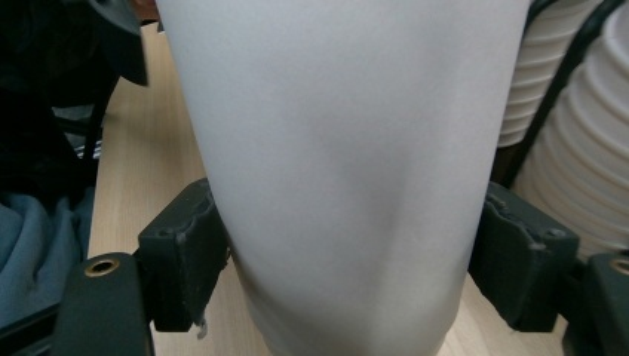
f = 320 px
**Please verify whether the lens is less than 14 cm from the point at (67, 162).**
no

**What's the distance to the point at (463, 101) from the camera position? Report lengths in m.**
0.051 m from the camera.

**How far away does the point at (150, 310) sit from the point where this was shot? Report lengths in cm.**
6.8 cm or so.

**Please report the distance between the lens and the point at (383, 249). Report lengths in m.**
It's roughly 0.063 m from the lens.

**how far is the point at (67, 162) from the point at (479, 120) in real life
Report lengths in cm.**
~36.9 cm

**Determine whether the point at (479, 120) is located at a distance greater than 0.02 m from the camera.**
yes

